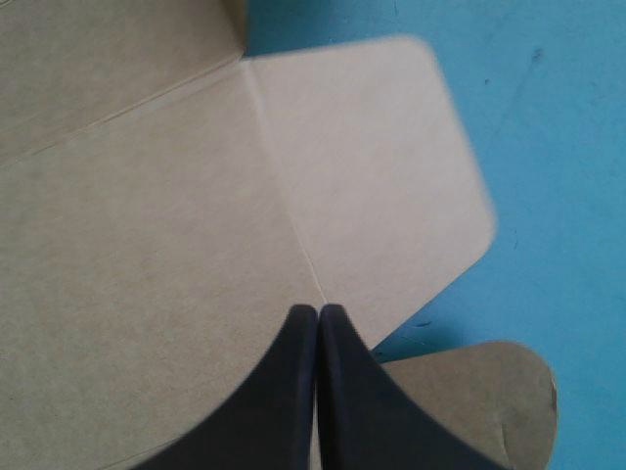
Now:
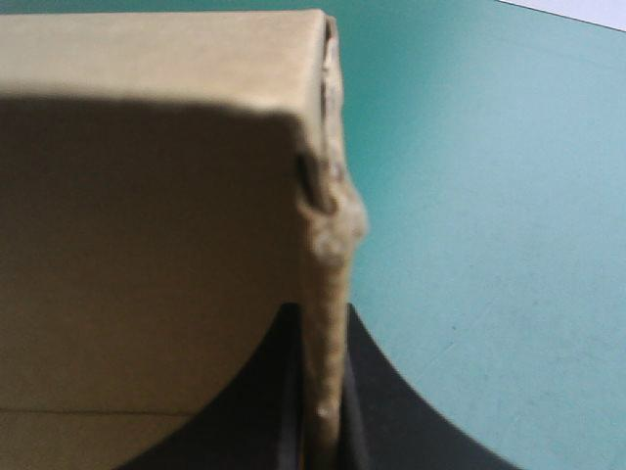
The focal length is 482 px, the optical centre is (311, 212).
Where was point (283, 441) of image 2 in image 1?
on the gripper
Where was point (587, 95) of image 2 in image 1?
out of view
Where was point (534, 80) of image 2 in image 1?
out of view
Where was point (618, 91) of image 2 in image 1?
out of view
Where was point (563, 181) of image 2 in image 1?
out of view
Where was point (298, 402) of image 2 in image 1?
on the gripper
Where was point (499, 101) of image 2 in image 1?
out of view
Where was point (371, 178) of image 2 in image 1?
out of view
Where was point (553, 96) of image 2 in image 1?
out of view
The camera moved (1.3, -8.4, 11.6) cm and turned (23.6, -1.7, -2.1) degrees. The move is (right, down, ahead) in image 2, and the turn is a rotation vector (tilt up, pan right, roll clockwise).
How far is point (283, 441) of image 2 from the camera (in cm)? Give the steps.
Same point in image 1: it moves with the camera, so can't triangulate
Estimated depth: about 6.5 cm
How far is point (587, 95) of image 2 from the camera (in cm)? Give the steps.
Same point in image 1: out of view, so can't triangulate
Estimated depth: about 33.3 cm
